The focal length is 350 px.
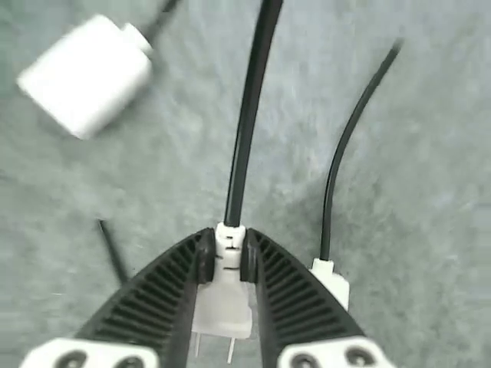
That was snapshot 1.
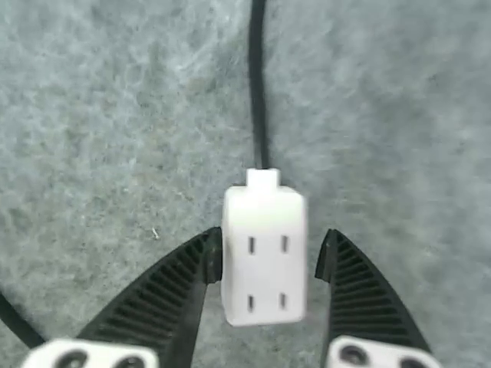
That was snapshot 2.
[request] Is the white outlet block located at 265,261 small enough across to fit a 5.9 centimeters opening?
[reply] yep
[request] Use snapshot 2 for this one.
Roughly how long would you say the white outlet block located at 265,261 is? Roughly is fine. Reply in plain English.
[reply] About 6 centimeters.
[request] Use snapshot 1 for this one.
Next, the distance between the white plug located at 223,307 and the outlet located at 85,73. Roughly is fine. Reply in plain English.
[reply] Best guess: 13 centimeters.
